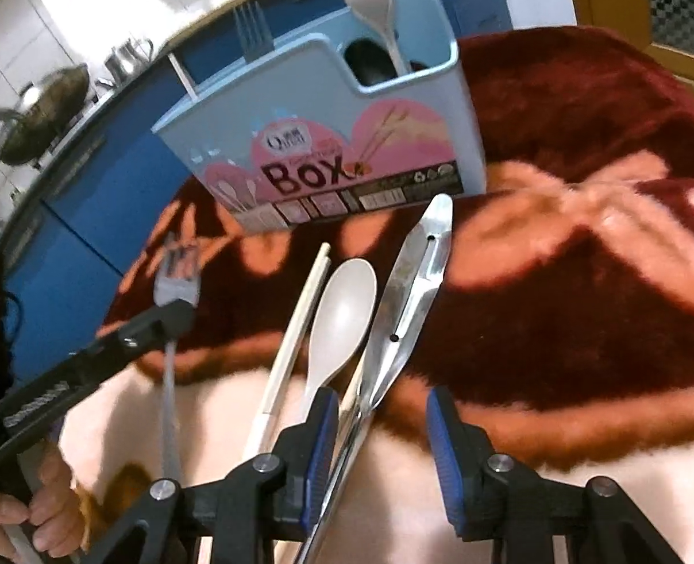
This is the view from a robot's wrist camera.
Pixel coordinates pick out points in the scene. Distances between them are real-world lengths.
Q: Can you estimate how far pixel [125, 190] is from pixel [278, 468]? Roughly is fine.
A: It comes to 0.72 m.
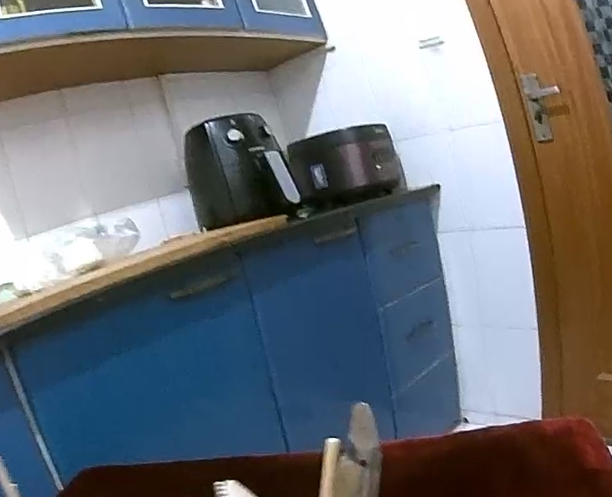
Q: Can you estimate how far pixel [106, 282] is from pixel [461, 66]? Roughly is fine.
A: It comes to 1.13 m.
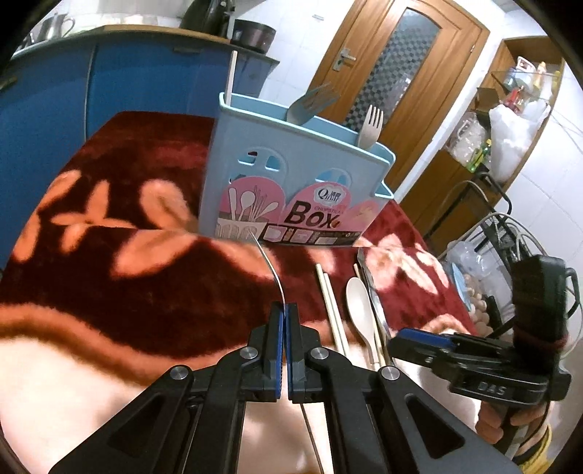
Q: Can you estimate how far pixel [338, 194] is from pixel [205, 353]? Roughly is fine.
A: It comes to 0.16 m.
